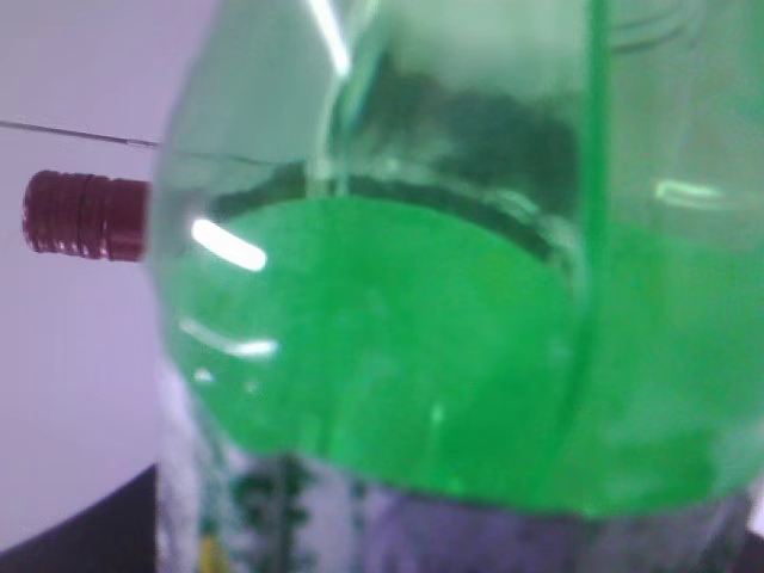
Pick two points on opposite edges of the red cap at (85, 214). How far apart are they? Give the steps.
Physical size: about 2.9 cm
Edges: (81, 256), (89, 174)
Size in the image = sqrt((89 - 81)^2 + (256 - 174)^2) = 82 px
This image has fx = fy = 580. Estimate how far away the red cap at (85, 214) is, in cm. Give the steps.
Distance from the camera = focal length * physical size / size in the image = 580 * 2.9 / 82 = 20.5 cm
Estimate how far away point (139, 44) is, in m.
0.39
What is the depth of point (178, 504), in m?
0.07
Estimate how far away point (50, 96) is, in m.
0.39
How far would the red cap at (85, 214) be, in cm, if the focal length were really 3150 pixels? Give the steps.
Distance from the camera = focal length * physical size / size in the image = 3150 * 2.9 / 82 = 111.4 cm
